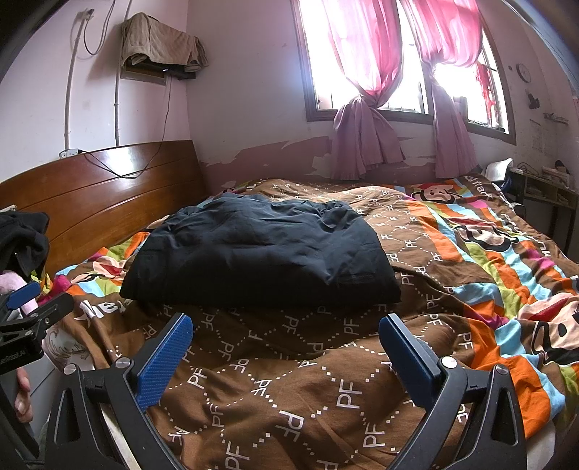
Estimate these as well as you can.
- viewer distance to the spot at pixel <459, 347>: 24.7 cm
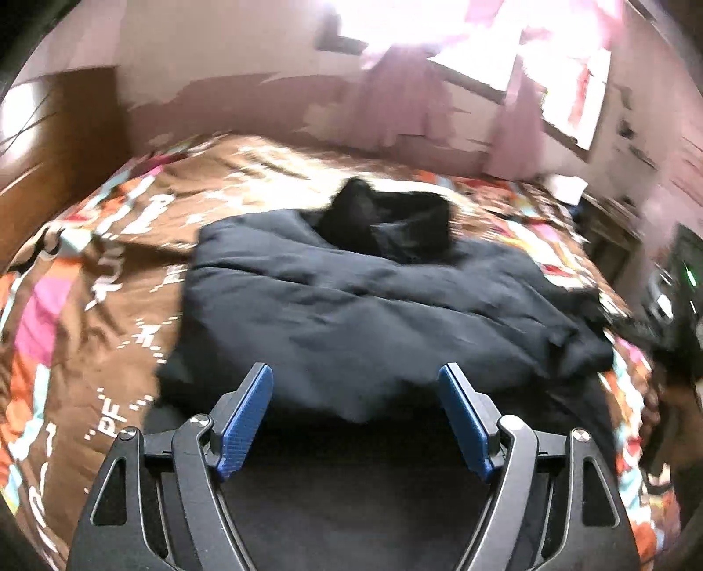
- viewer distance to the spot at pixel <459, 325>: 18.9 cm
